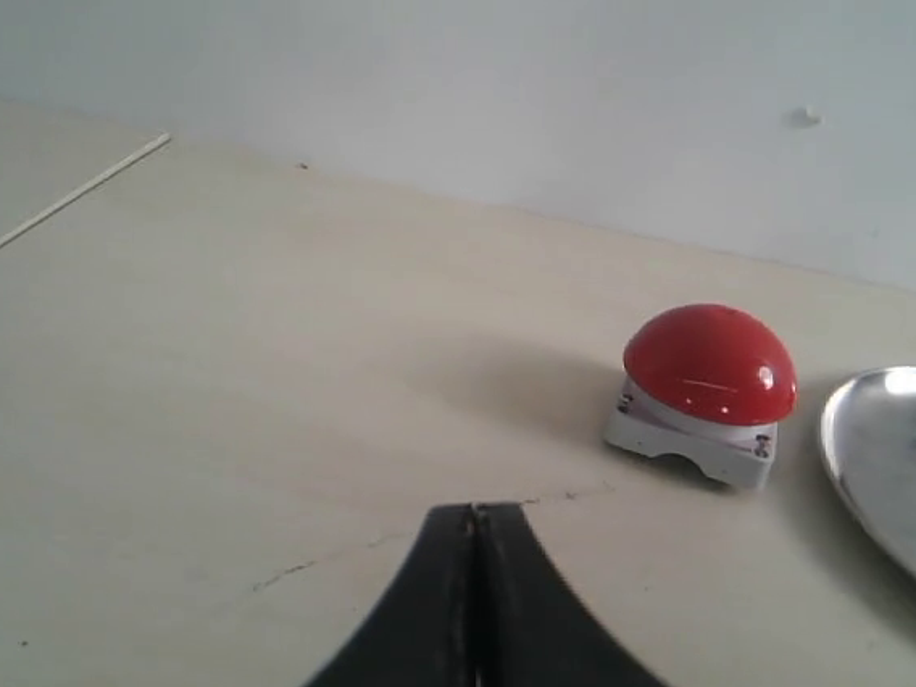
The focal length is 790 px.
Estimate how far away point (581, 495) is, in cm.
40.0
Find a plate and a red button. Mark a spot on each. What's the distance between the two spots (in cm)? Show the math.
Plate: pixel (903, 468), depth ~ 45.4 cm
Red button: pixel (710, 363), depth ~ 40.6 cm
Offset in the image plane ~ 13.7 cm
Depth offset = 45.4 - 40.6 = 4.8 cm
Total distance = sqrt(offset in the image plane**2 + depth offset**2) = sqrt(13.7**2 + 4.8**2) = 14.5 cm
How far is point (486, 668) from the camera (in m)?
0.099
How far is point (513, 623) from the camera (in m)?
0.083
